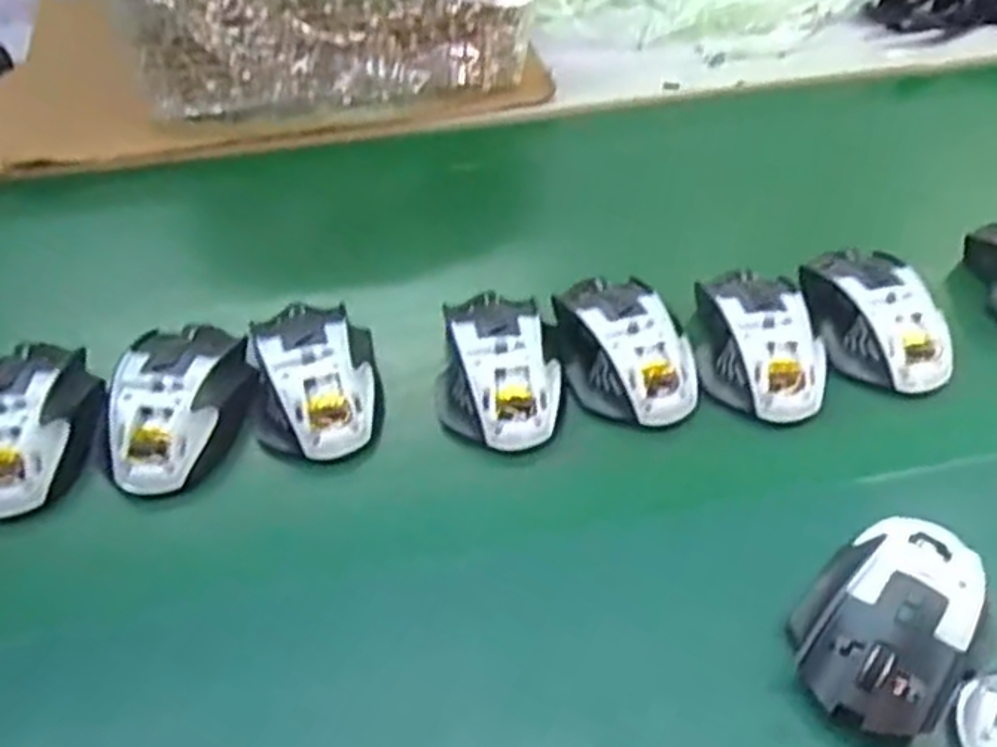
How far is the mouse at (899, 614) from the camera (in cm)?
42.1
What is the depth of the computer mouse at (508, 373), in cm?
53.3
